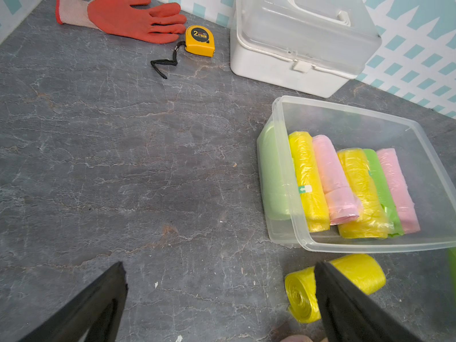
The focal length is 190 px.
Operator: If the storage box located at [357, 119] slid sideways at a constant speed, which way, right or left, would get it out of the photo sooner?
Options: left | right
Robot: right
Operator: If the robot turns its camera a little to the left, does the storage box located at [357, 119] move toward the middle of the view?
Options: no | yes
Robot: no
